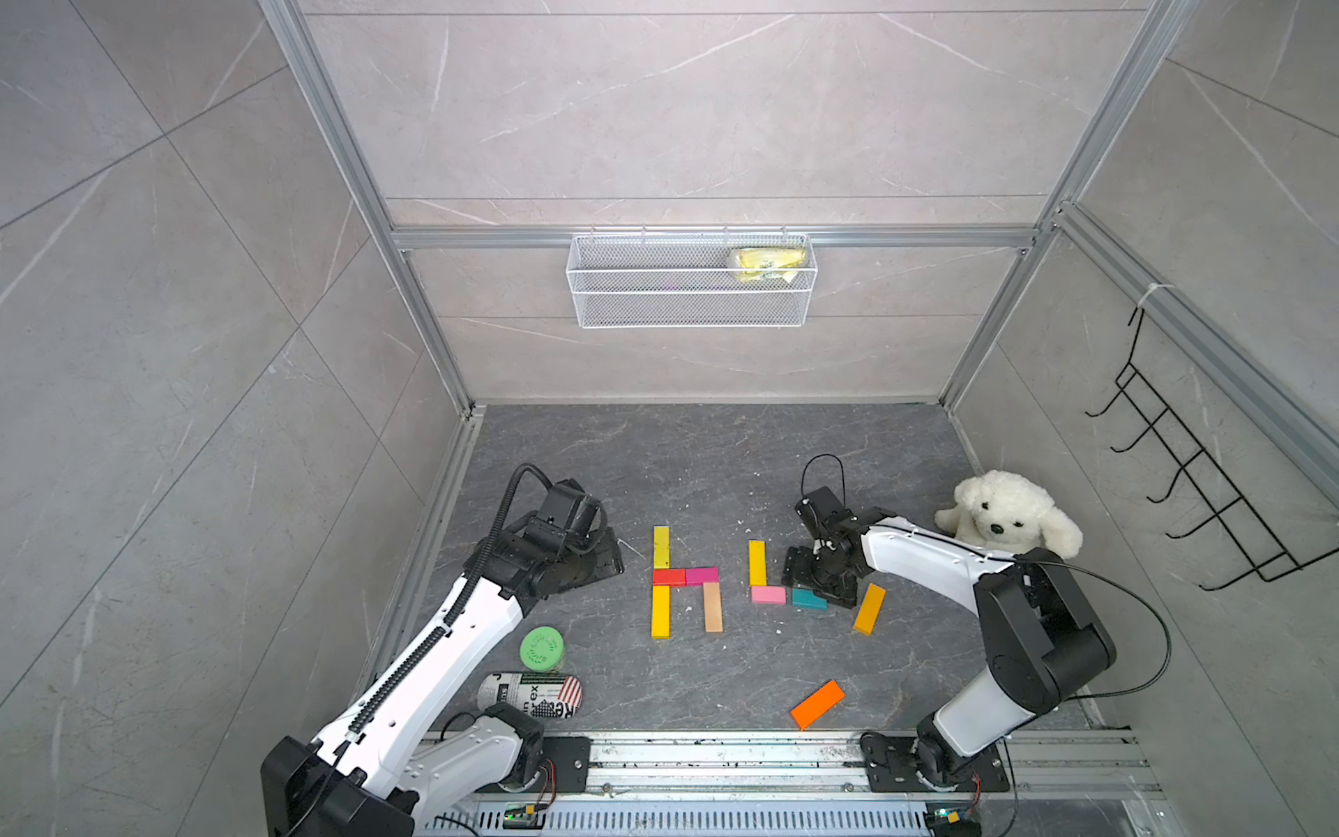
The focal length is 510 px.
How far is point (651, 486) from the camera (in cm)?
108.0
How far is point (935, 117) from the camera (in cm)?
80.4
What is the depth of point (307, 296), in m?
0.758
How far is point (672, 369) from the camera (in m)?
1.195
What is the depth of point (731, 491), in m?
1.071
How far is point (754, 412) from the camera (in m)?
1.216
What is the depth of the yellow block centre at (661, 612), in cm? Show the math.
Endpoints: (661, 586), (661, 639)
True span ≈ 8.8 cm
Span in the image = 639 − 586 = 53 px
Distance = focal length × true span ÷ span in the image = 510 × 8.8 ÷ 53 = 84.7 cm
